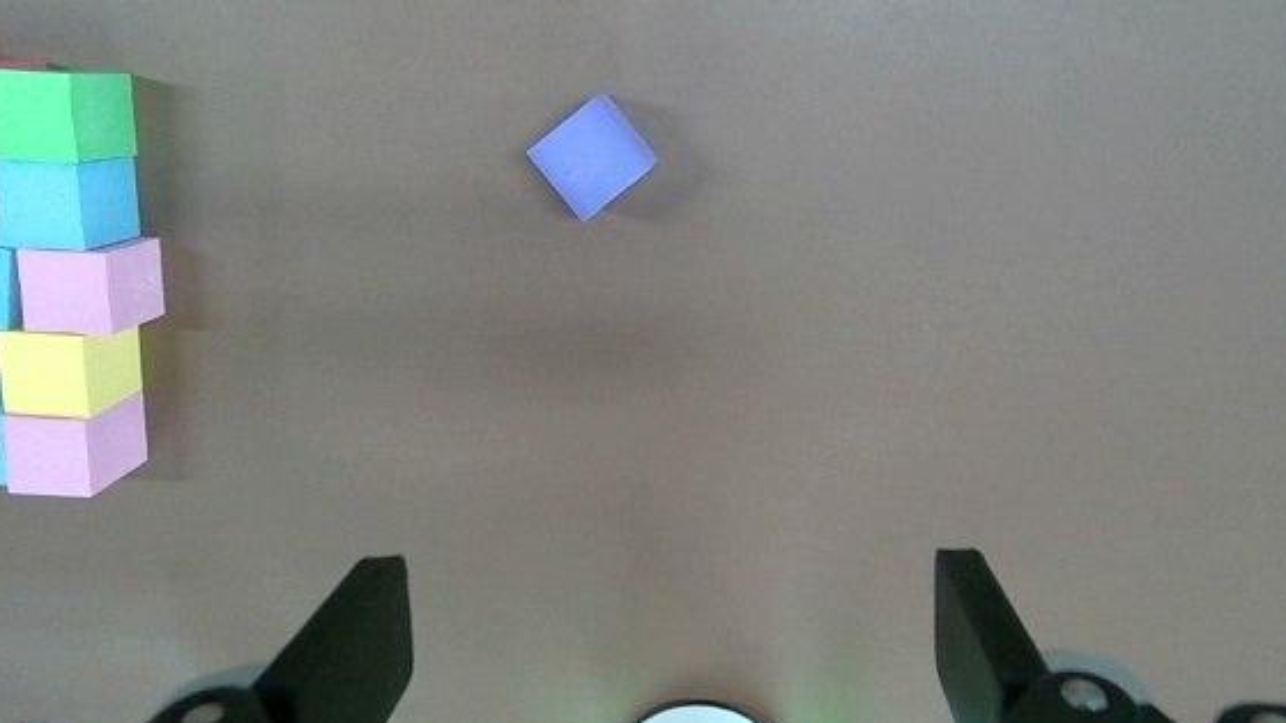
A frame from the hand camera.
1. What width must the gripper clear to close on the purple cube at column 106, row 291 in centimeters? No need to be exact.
approximately 6 centimeters
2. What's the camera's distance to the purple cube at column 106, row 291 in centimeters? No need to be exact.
approximately 61 centimeters
